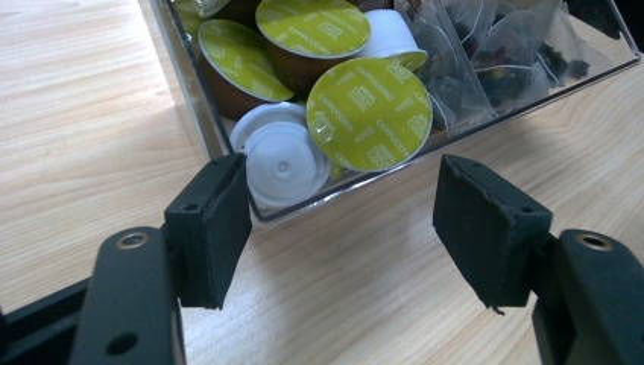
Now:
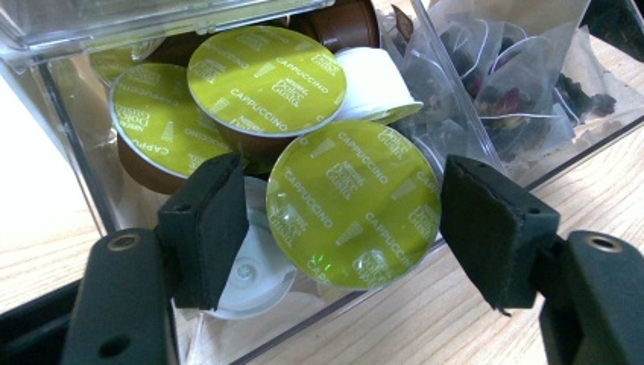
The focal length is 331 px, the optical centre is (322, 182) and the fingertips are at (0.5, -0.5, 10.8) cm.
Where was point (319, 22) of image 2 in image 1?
out of view
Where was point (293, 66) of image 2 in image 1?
[331, 15]
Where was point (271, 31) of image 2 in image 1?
out of view
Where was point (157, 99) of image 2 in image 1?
[228, 42]
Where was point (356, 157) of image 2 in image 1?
[370, 83]
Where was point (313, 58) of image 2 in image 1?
[345, 11]
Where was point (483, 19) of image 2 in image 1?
out of view
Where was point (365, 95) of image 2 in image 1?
[383, 43]
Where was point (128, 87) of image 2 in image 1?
[209, 31]
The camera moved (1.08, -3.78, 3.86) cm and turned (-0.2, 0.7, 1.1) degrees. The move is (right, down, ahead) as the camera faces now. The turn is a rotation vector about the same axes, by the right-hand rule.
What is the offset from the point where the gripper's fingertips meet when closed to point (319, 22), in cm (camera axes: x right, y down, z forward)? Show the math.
In image 1: out of view, so can't triangulate
Estimated depth ≈ 14.8 cm
Right of the camera = (x - centre x) * depth / focal length = (319 - 322) * 14.8 / 331 = -0.1 cm
Down from the camera = (y - centre y) * depth / focal length = (22 - 182) * 14.8 / 331 = -7.2 cm
From the fingertips = (right, down, depth) - fingertips = (-0.1, -7.2, 14.8) - (0.5, -0.5, 10.8) = (-0.6, -6.7, 4.0) cm
Between the fingers? no
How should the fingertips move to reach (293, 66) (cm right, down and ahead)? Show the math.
In image 1: (331, 15)
Lens distortion: small
With the camera's turn undone = (331, 15) rotated by (0.2, -0.7, -1.1) degrees = (324, 13)
Disparity in y = 13 - 66 = -53 px
Pixels from centre = 13 - 182 = -169 px
Depth = (focal length * move down - pixels from centre * move ahead) / disparity = (331 * (-3.78) - (-169) * 3.86) / (-53) = (-1251.18 - (-652.34)) / (-53) = -598.84 / (-53) = 11.3 cm
Right of the camera = (x - centre x) * depth / focal length = (293 - 322) * 11.3 / 331 = -1.0 cm
Down from the camera = (y - centre y) * depth / focal length = (66 - 182) * 11.3 / 331 = -4.0 cm
From the fingertips = (right, down, depth) - fingertips = (-1.0, -4.0, 11.3) - (0.5, -0.5, 10.8) = (-1.5, -3.5, 0.5) cm
Between the fingers? no
